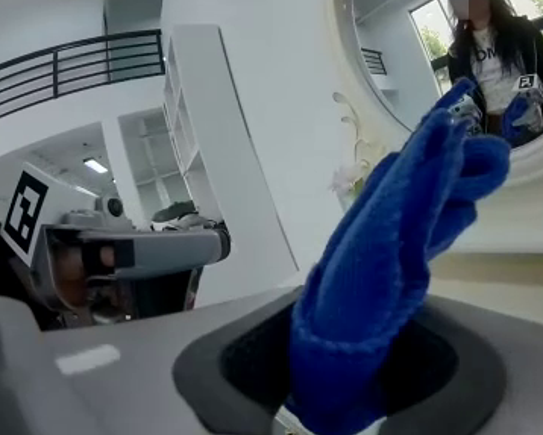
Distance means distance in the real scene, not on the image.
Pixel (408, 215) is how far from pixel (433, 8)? 47.3 centimetres.
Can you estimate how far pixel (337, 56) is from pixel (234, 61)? 77.0 centimetres.
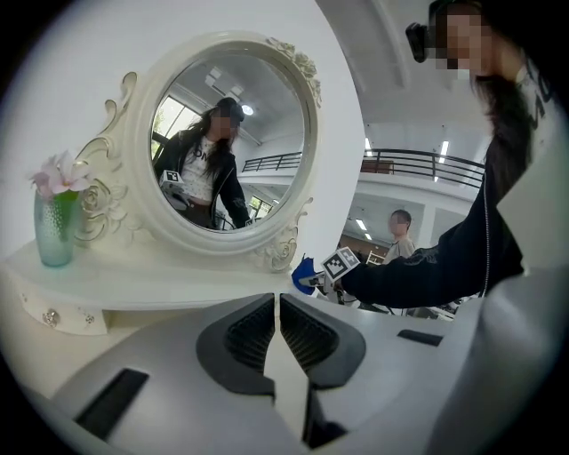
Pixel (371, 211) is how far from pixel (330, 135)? 406.8 centimetres.
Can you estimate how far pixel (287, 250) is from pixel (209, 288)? 29.8 centimetres.
